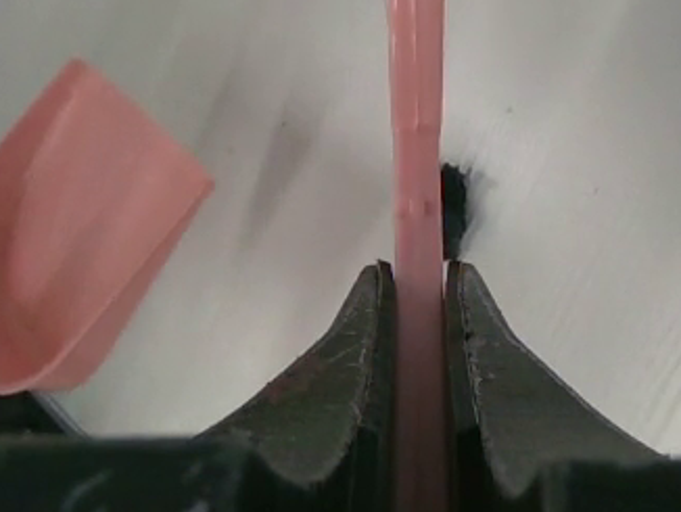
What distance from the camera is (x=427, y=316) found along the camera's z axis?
0.127 metres

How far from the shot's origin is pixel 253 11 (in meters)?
0.499

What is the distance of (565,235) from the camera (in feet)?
1.231

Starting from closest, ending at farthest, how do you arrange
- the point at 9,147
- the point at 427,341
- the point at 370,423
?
1. the point at 370,423
2. the point at 427,341
3. the point at 9,147

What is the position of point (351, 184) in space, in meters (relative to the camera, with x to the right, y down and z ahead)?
(0.007, -0.039, 0.451)

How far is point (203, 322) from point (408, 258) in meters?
0.395

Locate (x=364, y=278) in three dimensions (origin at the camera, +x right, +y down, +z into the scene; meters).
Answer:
(0.004, 0.004, 0.137)

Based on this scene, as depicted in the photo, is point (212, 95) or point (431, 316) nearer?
point (431, 316)

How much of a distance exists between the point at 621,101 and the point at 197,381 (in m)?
0.303

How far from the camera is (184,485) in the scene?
0.037 meters

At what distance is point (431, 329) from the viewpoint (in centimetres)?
12.5

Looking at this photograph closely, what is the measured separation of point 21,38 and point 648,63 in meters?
0.487

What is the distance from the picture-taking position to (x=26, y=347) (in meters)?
0.388

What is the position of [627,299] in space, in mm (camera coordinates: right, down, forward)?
(128, 20, 356)

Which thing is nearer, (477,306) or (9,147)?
(477,306)

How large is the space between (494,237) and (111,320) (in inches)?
6.97

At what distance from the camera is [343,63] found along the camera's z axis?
1.497 ft

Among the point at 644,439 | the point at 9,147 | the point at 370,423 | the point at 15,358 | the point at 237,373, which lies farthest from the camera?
the point at 237,373

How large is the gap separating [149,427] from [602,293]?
1.013 feet

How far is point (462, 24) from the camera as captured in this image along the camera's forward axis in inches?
16.15

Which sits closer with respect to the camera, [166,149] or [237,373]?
[166,149]

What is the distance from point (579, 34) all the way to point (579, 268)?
0.111 metres

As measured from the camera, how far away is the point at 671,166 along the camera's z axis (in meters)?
0.344
